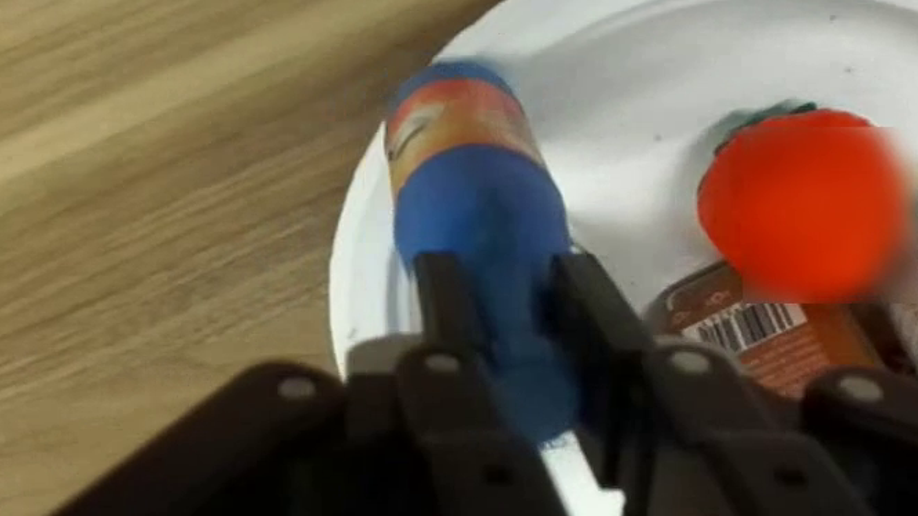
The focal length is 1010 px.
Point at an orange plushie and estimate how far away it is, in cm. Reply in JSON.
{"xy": [802, 195], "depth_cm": 22.7}
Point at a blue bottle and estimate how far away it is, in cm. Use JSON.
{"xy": [478, 195], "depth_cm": 18.2}
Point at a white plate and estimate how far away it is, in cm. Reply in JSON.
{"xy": [889, 13], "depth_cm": 23.6}
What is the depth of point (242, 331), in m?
0.313
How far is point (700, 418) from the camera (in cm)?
11.3
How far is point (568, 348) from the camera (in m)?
0.154
